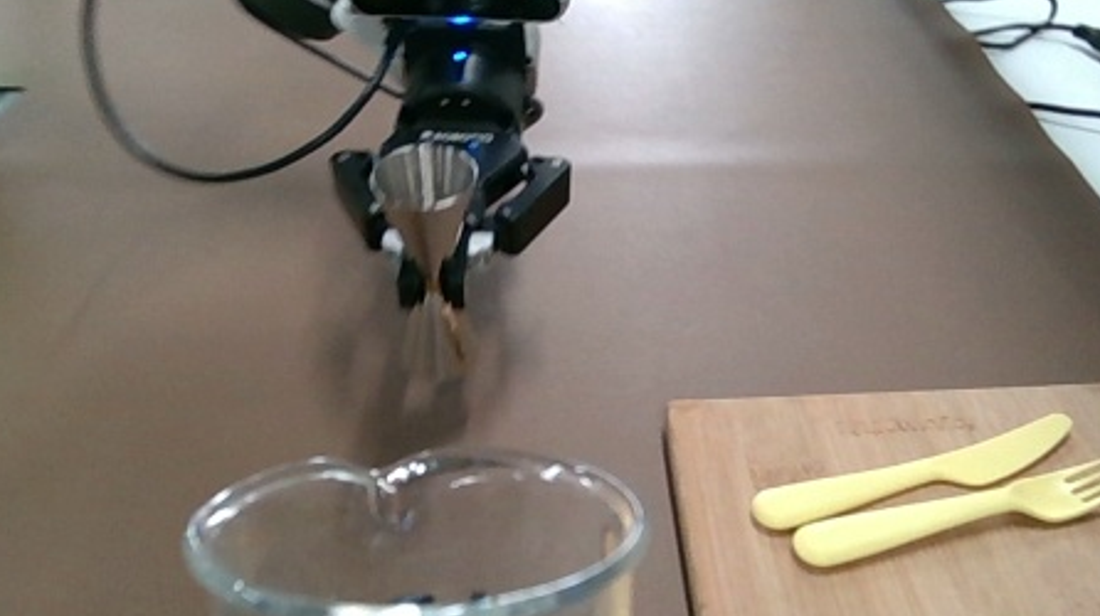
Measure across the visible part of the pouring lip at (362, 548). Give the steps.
True span ≈ 6.1 cm
Edges: (189, 559), (644, 531)
Span in pixels = √((644 − 189)² + (559 − 531)²) = 456 px
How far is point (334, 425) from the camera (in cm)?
53.1
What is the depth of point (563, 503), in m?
0.153
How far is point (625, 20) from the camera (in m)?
0.999
